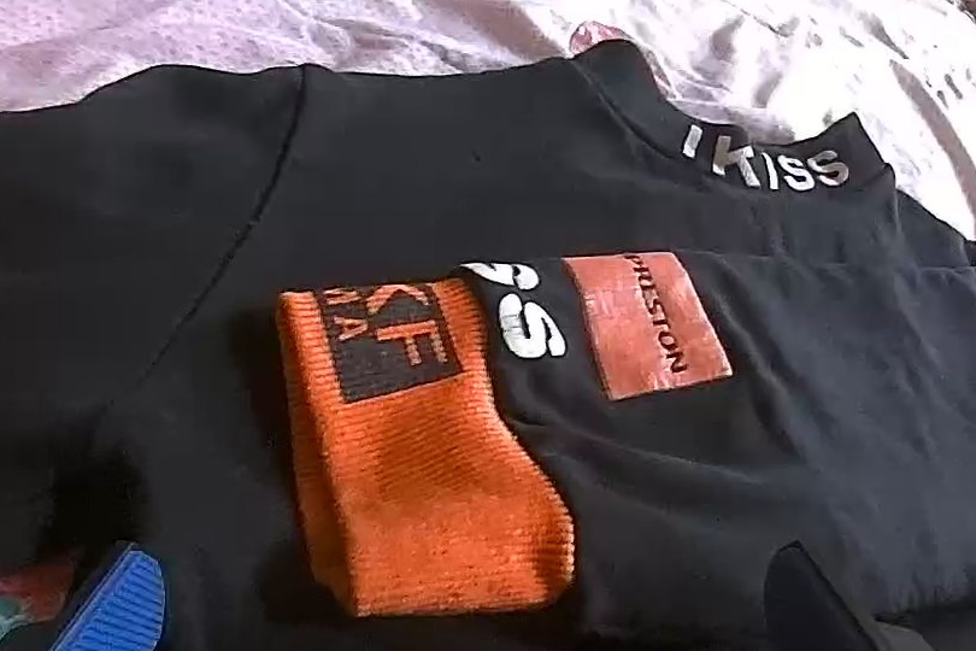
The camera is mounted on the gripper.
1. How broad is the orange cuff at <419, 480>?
Close to 5.2 cm.
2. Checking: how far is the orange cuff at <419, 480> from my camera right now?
Roughly 16.2 cm.
